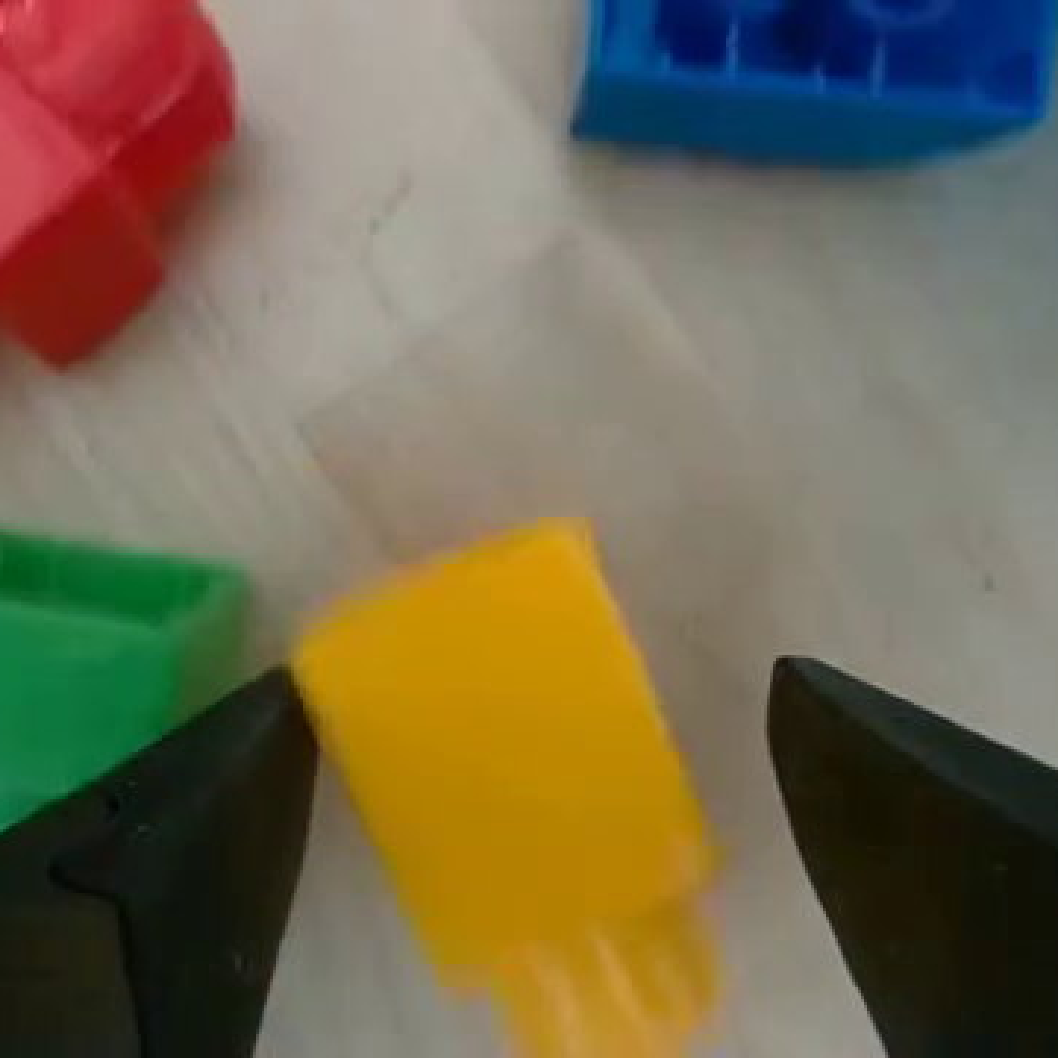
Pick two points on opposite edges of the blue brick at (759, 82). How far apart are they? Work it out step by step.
Physical size ≈ 5.1 cm
Edge pixels: (583, 82), (1050, 82)
Apparent size = 1050 - 583 = 467 px
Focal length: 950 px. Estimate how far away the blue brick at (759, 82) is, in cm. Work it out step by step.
Distance from the camera = focal length · physical size / apparent size = 950 · 5.1 / 467 = 10.4 cm
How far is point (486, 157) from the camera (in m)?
0.125
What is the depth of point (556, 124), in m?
0.125
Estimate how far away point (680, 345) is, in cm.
12.5
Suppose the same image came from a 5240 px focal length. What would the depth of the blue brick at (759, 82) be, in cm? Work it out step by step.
Distance from the camera = focal length · physical size / apparent size = 5240 · 5.1 / 467 = 57.2 cm
